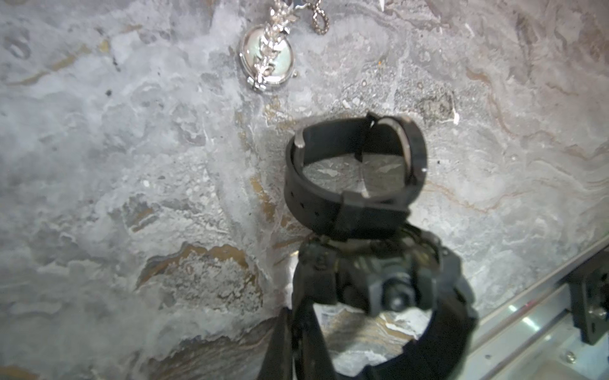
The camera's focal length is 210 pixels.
Range to the surface at (180,134) in centimetres? Leave out the unit. -> 9.1
Work out how far the surface at (158,314) is from the surface at (384,66). Report lengths in centimetres. Leave out the unit. -> 16.7
Pick the farther one: the surface at (141,327) or the surface at (384,66). -> surface at (384,66)
Is the surface at (158,314) less than 4 cm from the camera? Write 1 for yes and 0 for no. -> 0
How far back from the lens is the surface at (81,117) in centimetres? Leave out the unit. -> 8.0
what is distance of the surface at (240,113) to the camera
Report lengths in centimetres. Leave out the unit. -> 10.0
